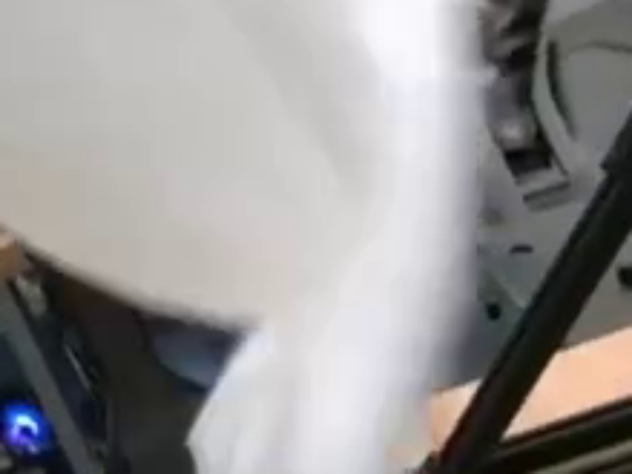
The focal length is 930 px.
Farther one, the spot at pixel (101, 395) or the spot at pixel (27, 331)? the spot at pixel (27, 331)
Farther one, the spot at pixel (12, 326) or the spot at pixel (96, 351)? the spot at pixel (12, 326)
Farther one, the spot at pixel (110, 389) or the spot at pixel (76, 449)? the spot at pixel (76, 449)
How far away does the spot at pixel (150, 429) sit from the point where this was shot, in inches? 21.9 inches
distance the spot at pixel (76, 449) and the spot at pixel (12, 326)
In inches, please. 12.1 inches
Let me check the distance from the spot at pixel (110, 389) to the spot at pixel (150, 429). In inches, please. 1.4 inches
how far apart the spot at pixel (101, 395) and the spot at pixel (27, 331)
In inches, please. 54.7 inches
